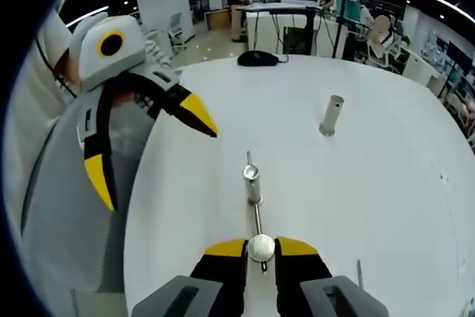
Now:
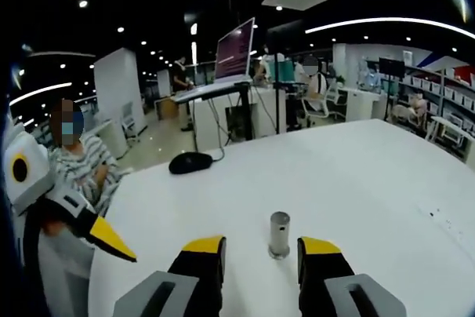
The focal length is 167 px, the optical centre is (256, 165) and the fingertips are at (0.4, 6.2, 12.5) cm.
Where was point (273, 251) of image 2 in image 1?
[323, 128]
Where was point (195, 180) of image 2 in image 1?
[261, 73]
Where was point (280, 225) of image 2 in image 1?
[336, 102]
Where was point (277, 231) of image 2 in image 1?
[332, 107]
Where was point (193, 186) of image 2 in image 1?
[259, 78]
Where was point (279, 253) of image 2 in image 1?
[328, 132]
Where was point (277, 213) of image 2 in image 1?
[335, 95]
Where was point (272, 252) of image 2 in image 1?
[322, 129]
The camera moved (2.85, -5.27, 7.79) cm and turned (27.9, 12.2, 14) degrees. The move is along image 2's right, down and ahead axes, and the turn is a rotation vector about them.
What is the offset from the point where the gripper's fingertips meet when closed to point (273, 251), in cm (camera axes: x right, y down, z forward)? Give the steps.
Same point in image 1: (323, 128)
Lens distortion: too large to triangulate
Depth: about 17.8 cm
Right of the camera: about 1.9 cm
Down from the camera: about 10.1 cm
From the fingertips = (right, down, depth) - fingertips = (1.9, 10.1, 17.8) - (0.4, 6.2, 12.5) = (1.5, 3.9, 5.3) cm
Between the fingers? no
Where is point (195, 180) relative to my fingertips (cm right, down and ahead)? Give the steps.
Same point in image 1: (261, 73)
Lens distortion: too large to triangulate
Depth: about 33.4 cm
Right of the camera: about -12.9 cm
Down from the camera: about 3.1 cm
From the fingertips = (right, down, depth) - fingertips = (-12.9, 3.1, 33.4) - (0.4, 6.2, 12.5) = (-13.3, -3.1, 20.9) cm
Between the fingers? no
